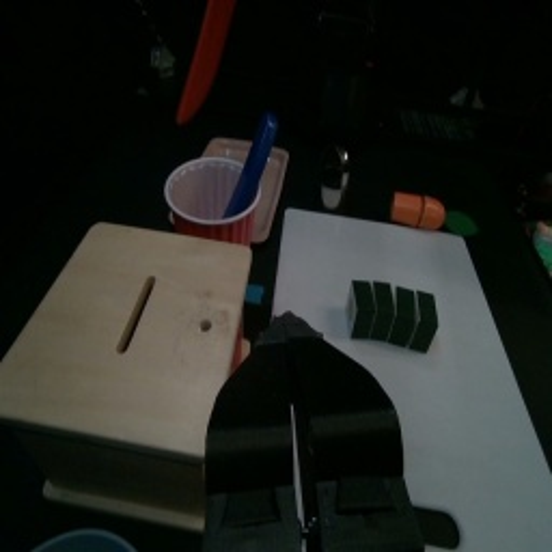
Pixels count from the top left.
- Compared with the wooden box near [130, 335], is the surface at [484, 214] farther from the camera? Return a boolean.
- true
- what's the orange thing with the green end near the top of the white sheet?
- it looks like a toy carrot.
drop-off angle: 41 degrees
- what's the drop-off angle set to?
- the drop-off angle is 41 degrees.
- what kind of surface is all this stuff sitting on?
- a dark, black-looking surface
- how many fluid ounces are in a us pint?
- there are 16 fluid ounces in a us pint.
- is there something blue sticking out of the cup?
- yes, there is
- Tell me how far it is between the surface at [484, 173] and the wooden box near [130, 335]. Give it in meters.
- ~0.684m
